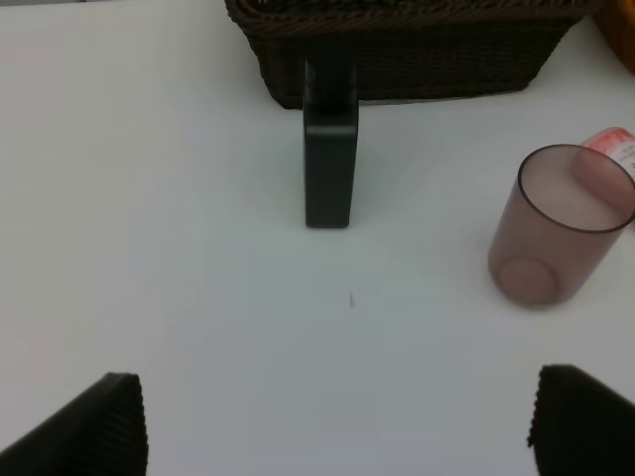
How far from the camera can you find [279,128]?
1.675 feet

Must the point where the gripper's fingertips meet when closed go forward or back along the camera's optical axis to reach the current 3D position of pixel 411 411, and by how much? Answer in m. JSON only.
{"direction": "forward", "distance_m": 0.244}

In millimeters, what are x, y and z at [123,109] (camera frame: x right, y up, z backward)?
(-171, 113, -518)

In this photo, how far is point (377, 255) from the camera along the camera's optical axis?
0.436 metres

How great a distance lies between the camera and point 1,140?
493 mm

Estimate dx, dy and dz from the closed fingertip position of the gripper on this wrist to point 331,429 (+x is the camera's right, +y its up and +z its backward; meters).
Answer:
(0.002, -0.082, -0.235)

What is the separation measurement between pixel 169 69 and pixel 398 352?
0.336 metres

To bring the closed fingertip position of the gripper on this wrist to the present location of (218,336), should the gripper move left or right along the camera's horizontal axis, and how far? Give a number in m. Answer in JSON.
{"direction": "left", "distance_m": 0.072}

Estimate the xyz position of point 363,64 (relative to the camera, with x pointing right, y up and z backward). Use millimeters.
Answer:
(33, 144, -490)

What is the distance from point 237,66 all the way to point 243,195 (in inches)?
6.10

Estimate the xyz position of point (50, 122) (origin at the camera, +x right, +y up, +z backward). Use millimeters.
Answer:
(-227, 100, -506)

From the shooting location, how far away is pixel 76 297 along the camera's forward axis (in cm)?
40.9

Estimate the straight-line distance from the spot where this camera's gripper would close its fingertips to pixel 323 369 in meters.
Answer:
0.263

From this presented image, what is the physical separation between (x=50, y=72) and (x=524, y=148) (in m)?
0.420

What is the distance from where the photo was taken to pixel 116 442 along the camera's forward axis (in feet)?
0.354

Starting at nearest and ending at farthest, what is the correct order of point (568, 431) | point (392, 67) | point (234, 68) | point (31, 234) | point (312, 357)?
point (568, 431), point (312, 357), point (31, 234), point (392, 67), point (234, 68)

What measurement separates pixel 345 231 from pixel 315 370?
0.114 m

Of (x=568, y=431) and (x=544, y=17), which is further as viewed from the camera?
(x=544, y=17)

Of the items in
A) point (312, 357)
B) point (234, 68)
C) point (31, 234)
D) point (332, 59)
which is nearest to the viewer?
point (332, 59)

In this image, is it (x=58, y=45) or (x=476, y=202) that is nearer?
(x=476, y=202)

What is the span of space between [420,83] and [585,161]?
0.614 feet

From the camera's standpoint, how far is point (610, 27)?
0.580 metres

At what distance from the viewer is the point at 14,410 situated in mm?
362

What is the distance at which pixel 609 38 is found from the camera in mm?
587

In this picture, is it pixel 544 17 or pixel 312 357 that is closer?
pixel 312 357

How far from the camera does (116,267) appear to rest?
0.424m

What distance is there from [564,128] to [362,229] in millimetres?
209
